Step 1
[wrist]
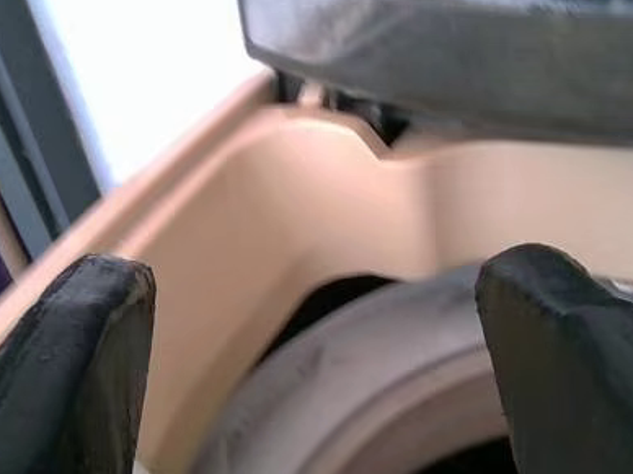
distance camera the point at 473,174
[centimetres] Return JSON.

{"result_cm": 30.2}

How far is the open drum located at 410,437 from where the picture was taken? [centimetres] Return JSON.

{"result_cm": 34.1}

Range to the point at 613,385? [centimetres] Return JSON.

{"result_cm": 6.7}

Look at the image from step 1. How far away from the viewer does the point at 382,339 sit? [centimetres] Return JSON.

{"result_cm": 35.6}

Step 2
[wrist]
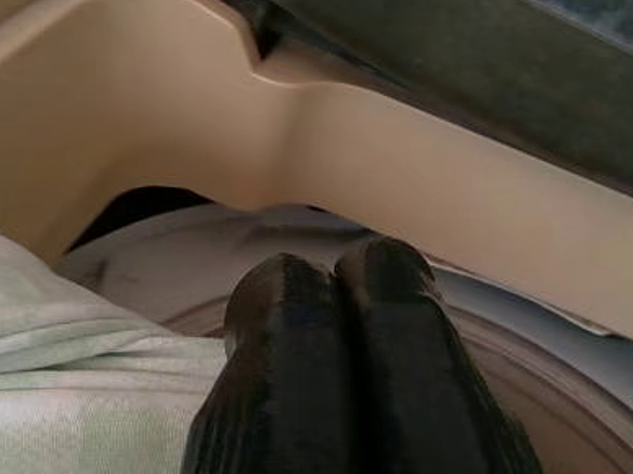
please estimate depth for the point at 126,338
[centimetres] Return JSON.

{"result_cm": 10.0}

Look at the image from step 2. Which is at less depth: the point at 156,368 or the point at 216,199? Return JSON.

{"result": "point at 156,368"}

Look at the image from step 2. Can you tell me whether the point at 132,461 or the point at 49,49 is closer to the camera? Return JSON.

{"result": "point at 132,461"}

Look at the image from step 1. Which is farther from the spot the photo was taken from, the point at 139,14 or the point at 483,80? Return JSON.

{"result": "point at 139,14"}

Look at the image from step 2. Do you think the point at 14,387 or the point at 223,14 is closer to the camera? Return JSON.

{"result": "point at 14,387"}

